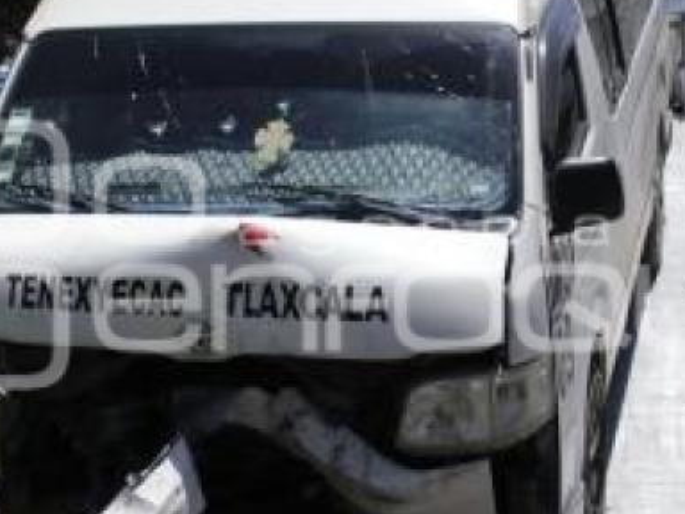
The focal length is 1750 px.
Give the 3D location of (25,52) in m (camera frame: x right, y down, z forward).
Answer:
(-1.19, -0.77, 6.57)

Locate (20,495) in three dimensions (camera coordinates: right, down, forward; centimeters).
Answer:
(-109, 80, 589)

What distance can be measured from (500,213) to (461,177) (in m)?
0.21

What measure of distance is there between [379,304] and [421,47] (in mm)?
1251

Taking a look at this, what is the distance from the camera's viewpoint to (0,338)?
18.5 ft

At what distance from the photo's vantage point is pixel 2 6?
49.0 m

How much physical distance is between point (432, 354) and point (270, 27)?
155 centimetres

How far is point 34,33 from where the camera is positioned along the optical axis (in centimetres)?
659

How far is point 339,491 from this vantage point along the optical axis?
5.53 metres

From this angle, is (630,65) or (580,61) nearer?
(580,61)

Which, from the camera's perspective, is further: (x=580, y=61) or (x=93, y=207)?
(x=580, y=61)

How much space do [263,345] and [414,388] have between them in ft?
1.59

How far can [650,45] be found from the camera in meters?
10.6

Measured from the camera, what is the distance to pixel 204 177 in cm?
597

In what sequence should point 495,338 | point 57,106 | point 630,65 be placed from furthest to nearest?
point 630,65 > point 57,106 > point 495,338

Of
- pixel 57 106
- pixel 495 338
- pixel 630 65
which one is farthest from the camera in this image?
pixel 630 65

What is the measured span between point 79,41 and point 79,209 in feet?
2.74

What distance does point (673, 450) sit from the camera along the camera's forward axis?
7527 mm

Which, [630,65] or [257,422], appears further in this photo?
[630,65]

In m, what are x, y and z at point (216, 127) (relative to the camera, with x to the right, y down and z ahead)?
(-0.44, -0.45, 6.10)

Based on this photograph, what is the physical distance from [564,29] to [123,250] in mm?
2173

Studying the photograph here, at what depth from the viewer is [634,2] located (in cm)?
992

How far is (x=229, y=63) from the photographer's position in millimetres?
6222
